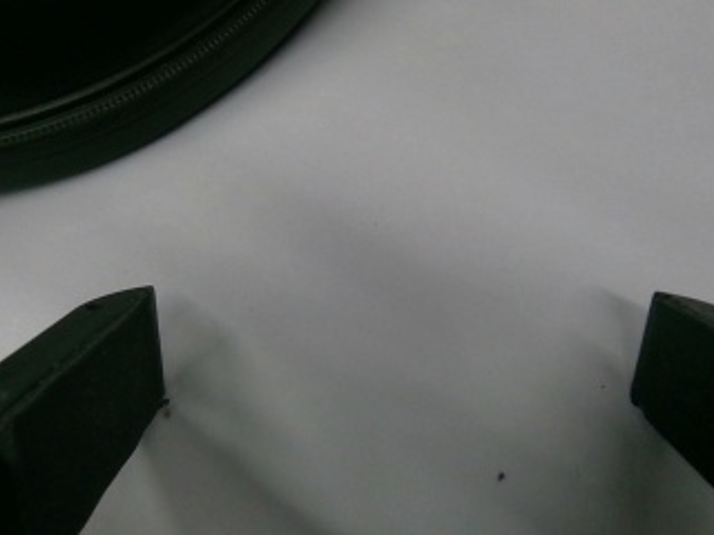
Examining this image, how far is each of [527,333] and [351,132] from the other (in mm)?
68

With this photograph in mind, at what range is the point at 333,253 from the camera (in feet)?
0.381

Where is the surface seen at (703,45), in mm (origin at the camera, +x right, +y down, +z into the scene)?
(104, -66, 146)

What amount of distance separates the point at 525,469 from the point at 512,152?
78mm

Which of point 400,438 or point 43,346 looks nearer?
point 43,346

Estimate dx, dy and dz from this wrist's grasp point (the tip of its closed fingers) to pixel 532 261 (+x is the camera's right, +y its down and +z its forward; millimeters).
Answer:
(35, -8, 4)

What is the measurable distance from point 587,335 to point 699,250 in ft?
0.124

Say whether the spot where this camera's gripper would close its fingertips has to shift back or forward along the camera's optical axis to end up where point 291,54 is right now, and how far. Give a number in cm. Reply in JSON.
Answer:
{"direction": "forward", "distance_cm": 3.0}

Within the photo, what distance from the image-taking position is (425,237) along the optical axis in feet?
0.388

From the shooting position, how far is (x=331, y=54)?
142 millimetres

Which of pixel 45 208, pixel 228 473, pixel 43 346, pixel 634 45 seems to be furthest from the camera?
pixel 634 45

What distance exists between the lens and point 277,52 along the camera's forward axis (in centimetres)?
14.3

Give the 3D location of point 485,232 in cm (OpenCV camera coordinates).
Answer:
(3.1, -0.8, 11.9)

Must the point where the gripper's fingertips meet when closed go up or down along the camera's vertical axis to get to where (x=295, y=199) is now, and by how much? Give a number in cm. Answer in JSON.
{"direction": "up", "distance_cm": 2.4}

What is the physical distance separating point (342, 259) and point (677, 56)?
0.119 m

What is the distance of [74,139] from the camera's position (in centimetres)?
11.2

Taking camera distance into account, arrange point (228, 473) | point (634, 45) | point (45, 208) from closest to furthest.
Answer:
point (228, 473), point (45, 208), point (634, 45)

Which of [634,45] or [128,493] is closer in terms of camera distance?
[128,493]

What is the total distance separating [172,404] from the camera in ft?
0.288

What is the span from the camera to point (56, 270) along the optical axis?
0.095 meters

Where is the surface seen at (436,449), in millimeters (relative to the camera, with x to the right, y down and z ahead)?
(16, 37, 100)

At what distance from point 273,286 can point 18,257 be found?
0.052 meters

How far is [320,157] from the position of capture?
0.127 metres

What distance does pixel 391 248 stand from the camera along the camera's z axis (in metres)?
0.117

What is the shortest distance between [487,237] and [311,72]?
0.228ft

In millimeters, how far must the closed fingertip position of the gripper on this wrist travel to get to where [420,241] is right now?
16
